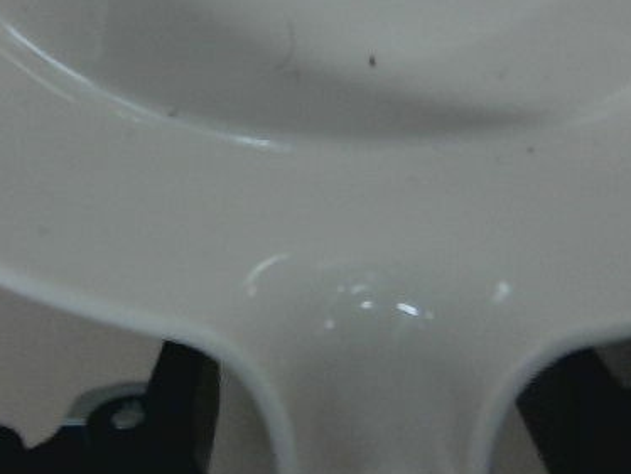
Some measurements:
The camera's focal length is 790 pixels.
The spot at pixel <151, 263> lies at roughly 140 mm from the camera.
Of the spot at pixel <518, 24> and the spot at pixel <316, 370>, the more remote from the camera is the spot at pixel <518, 24>.
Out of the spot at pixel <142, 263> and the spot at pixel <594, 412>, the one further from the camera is the spot at pixel <142, 263>.
